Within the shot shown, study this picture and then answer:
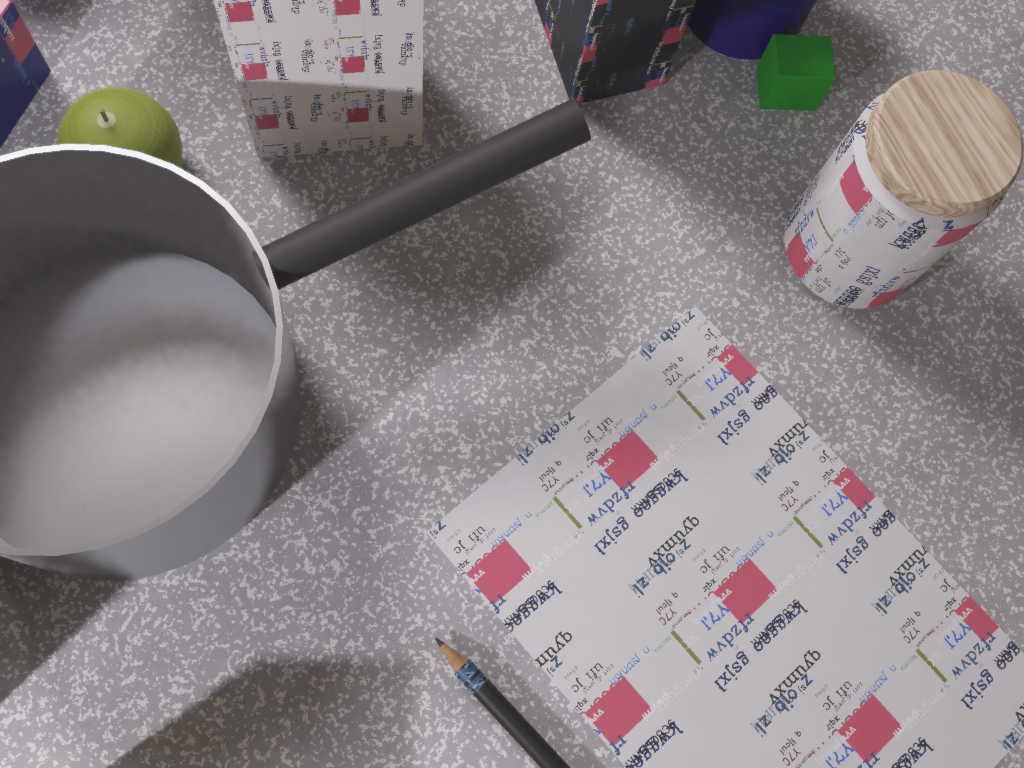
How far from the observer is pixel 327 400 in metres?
0.63

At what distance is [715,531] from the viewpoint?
628 mm

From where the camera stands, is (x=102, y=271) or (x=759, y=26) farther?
(x=759, y=26)

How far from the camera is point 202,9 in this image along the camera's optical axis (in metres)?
0.70

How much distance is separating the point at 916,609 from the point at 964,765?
0.278ft

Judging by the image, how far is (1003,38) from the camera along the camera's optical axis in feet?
2.43

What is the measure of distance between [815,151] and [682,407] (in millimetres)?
194

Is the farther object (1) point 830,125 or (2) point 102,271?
(1) point 830,125

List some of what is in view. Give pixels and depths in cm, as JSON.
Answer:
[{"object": "block", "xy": [795, 72], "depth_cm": 67.5}]

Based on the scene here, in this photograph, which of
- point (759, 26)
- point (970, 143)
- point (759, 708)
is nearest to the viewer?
point (970, 143)

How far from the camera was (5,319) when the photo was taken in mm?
626

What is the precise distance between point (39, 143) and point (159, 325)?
0.460ft

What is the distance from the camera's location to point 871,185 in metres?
0.56

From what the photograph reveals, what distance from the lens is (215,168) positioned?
0.67 meters

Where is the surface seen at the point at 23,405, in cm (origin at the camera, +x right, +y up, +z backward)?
(-26.9, -1.2, -61.3)

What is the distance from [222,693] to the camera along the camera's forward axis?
58.2 cm

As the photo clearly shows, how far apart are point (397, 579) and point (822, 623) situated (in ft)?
0.78

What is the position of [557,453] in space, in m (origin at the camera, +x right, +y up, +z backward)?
(0.026, -0.040, -0.634)
